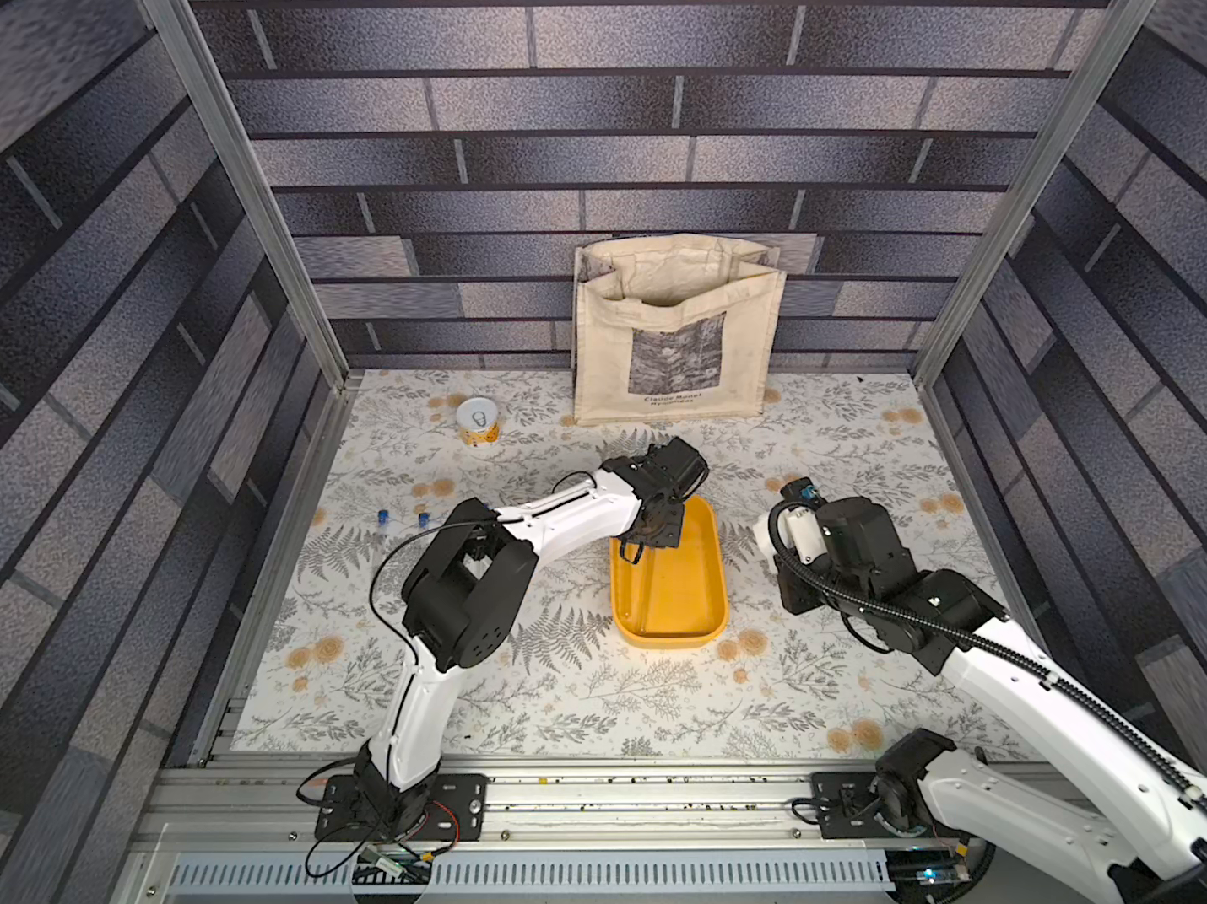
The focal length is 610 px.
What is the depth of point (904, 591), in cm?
57.2
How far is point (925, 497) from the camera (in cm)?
105.2
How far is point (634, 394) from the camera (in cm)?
109.0
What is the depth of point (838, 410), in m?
1.178
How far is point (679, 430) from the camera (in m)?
1.140
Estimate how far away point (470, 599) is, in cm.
53.2
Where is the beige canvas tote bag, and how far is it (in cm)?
(674, 326), 95.0 cm
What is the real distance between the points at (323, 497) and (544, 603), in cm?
43.6
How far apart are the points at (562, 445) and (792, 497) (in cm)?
50.6
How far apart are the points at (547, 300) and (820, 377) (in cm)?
56.8
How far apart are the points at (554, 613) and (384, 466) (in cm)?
41.9
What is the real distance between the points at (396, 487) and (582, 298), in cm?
46.2
